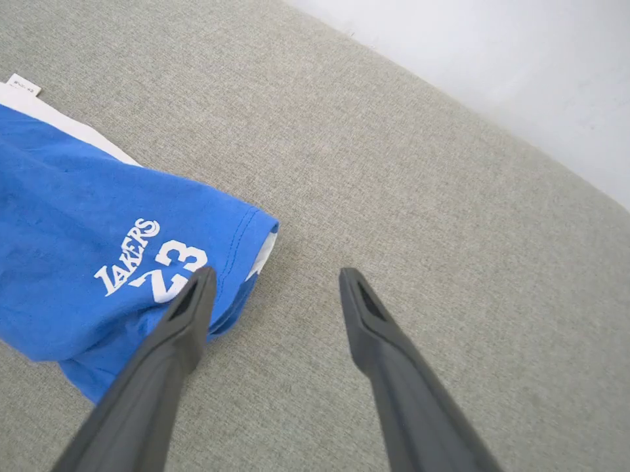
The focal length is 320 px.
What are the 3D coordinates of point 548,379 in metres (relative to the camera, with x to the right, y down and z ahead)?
(0.168, 0.104, 0.246)

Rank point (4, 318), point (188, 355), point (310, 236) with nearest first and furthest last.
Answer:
point (188, 355) < point (4, 318) < point (310, 236)

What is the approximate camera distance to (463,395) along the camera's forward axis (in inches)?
8.77

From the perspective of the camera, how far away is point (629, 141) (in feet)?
1.333

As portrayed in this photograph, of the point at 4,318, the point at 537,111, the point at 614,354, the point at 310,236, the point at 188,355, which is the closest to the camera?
the point at 188,355

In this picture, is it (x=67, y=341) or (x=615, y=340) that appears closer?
(x=67, y=341)

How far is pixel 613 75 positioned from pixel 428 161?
0.252 metres

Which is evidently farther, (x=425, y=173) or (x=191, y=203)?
(x=425, y=173)

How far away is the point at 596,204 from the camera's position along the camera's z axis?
0.352 metres

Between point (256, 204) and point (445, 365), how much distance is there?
6.66 inches

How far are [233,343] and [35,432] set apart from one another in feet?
0.406

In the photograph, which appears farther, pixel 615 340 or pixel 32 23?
pixel 615 340

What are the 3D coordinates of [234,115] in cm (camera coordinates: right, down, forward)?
(-6.5, -9.8, 25.6)

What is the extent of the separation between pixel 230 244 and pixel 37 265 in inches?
4.38

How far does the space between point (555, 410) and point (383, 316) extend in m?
0.233

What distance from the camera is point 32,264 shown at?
6.51 inches

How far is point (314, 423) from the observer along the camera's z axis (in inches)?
7.69

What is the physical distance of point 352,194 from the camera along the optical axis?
0.844ft

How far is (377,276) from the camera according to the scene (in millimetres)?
236

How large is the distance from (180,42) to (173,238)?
0.196m

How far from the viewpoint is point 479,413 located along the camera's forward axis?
0.728 ft

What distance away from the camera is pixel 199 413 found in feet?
0.602

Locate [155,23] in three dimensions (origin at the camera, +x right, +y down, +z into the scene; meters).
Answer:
(-0.144, -0.194, 0.275)
